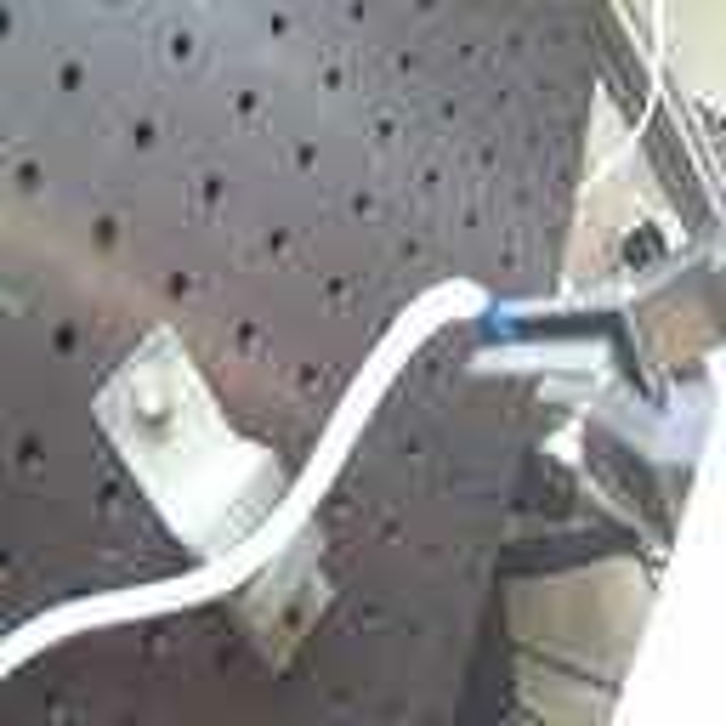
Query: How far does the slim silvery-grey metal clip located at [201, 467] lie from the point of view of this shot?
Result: 16.9 centimeters
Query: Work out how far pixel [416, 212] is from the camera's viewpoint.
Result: 22.1 centimeters
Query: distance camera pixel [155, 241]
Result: 16.3 centimeters
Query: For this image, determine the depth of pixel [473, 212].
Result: 24.0 centimeters
